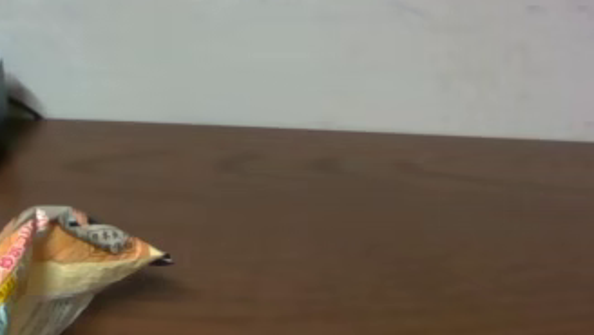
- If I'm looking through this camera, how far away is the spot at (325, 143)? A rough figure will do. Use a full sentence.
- The picture puts the spot at (325, 143) at a depth of 59 centimeters.
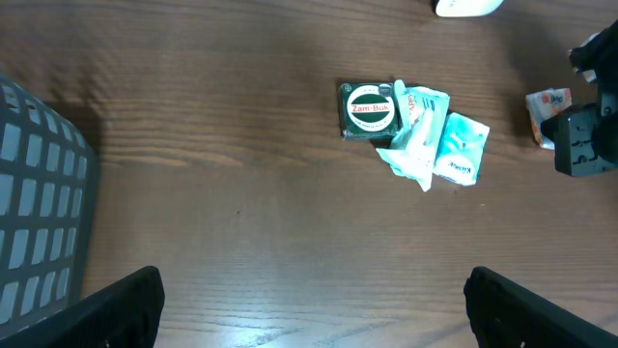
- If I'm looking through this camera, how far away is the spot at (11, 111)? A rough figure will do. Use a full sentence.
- The picture puts the spot at (11, 111) at a depth of 20 centimeters.
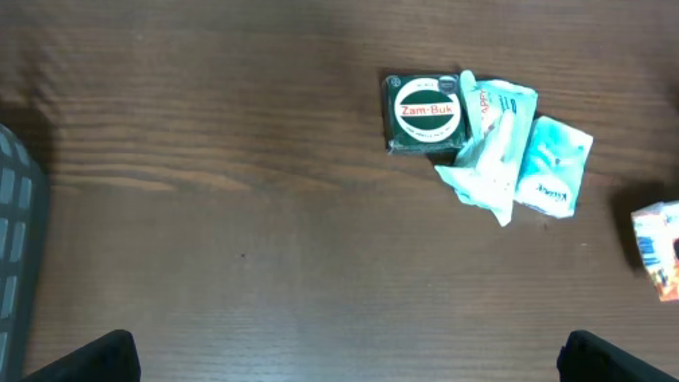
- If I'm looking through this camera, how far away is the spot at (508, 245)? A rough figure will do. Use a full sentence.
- The picture puts the spot at (508, 245) at a depth of 37 centimeters.
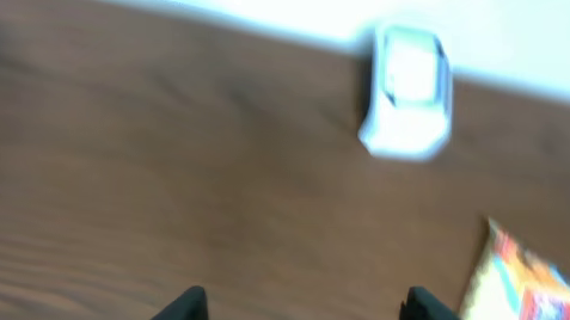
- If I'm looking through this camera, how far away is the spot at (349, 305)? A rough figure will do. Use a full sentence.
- The picture puts the spot at (349, 305) at a depth of 39 centimeters.
